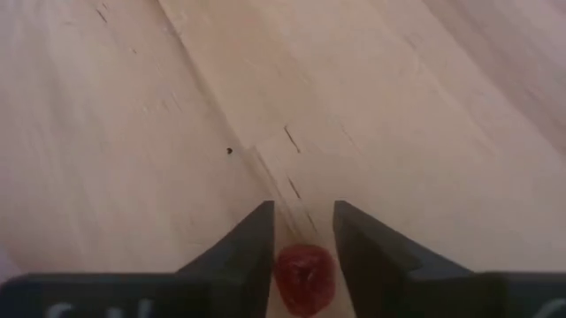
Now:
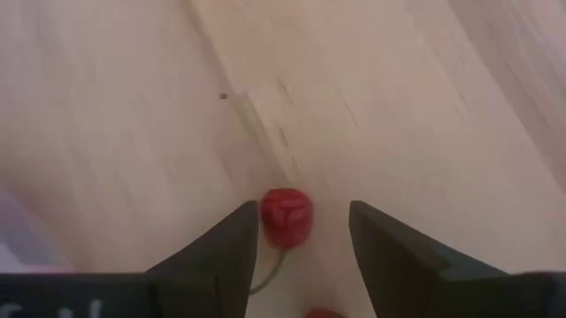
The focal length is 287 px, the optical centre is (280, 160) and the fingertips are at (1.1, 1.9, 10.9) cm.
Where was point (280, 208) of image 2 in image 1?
[297, 268]
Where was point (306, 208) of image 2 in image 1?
[325, 267]
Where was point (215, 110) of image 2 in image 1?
[222, 166]
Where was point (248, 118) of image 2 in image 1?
[256, 171]
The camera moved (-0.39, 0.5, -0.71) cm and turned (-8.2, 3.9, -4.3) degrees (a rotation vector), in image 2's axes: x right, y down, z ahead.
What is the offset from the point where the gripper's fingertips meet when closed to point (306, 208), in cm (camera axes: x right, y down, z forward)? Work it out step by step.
Same point in image 1: (325, 267)
Lens distortion: small
With the camera's turn undone = (325, 267) rotated by (8.2, -3.9, 4.3) degrees = (297, 224)
Parallax in y = 224 - 208 = 16 px
Pixels from centre = 224 - 160 = 64 px
Depth = (focal length * move down - pixels from centre * move ahead) / parallax = (287 * 0.5 - 64 * (-0.71)) / 16 = (143.5 - (-45.44)) / 16 = 188.94 / 16 = 11.8 cm
Right of the camera = (x - centre x) * depth / focal length = (306 - 280) * 11.8 / 287 = 1.1 cm
Down from the camera = (y - centre y) * depth / focal length = (208 - 160) * 11.8 / 287 = 2.0 cm
Offset = (right, down, depth) - fingertips = (1.1, 2.0, 11.8) - (1.1, 1.9, 10.9) = (0.0, 0.1, 0.9) cm
Between the fingers? maybe
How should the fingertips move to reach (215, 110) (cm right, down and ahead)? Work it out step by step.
Same point in image 1: (222, 166)
Lens distortion: small
With the camera's turn undone = (222, 166) rotated by (8.2, -3.9, 4.3) degrees = (202, 119)
Parallax in x = 202 - 215 = -13 px
Pixels from centre = 202 - 280 = -78 px
Depth = (focal length * move right - pixels from centre * move ahead) / parallax = (287 * (-0.39) - (-78) * (-0.71)) / (-13) = (-111.93 - 55.38) / (-13) = -167.31 / (-13) = 12.9 cm
Right of the camera = (x - centre x) * depth / focal length = (215 - 280) * 12.9 / 287 = -2.9 cm
Down from the camera = (y - centre y) * depth / focal length = (110 - 160) * 12.9 / 287 = -2.2 cm
Offset = (right, down, depth) - fingertips = (-2.9, -2.2, 12.9) - (1.1, 1.9, 10.9) = (-4.0, -4.1, 2.0) cm
Between the fingers? no
